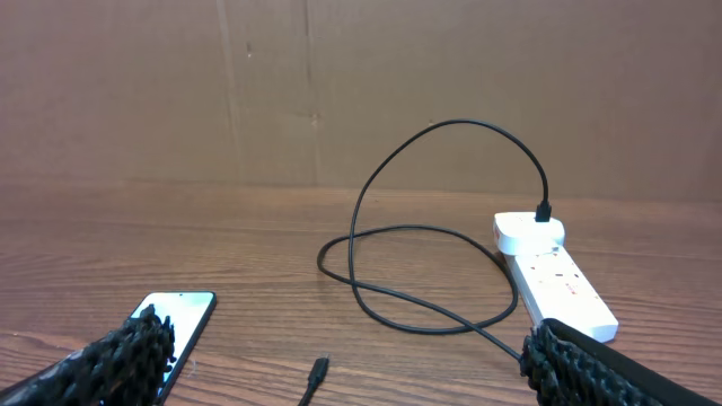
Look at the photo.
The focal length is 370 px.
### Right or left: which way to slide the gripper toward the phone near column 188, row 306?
left

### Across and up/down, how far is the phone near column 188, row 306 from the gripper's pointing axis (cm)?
17.0 left, 17.4 down

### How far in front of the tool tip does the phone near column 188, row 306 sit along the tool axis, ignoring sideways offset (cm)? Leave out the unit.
21.4

